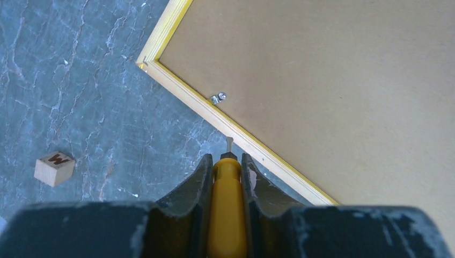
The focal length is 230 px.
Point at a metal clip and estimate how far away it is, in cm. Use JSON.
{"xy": [218, 98], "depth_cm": 24.4}
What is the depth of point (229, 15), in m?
0.218
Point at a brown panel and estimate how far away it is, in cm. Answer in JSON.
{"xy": [343, 80], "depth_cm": 21.5}
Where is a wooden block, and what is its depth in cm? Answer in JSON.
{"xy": [54, 168], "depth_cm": 28.9}
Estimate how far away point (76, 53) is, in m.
0.270
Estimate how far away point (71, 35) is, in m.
0.264
